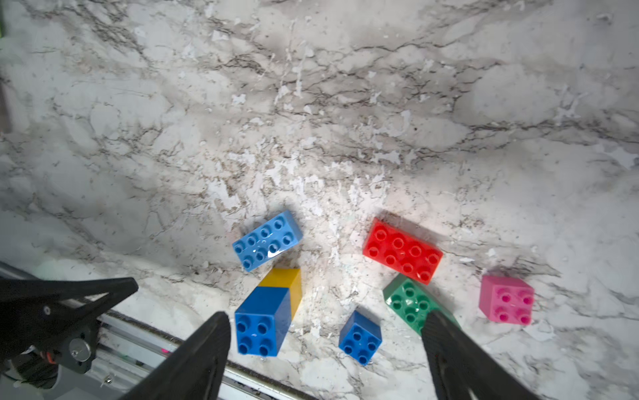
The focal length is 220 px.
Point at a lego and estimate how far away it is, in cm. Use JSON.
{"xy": [402, 251], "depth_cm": 20.2}
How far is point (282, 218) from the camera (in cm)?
21.5
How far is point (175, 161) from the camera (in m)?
0.246
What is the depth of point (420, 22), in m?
0.194
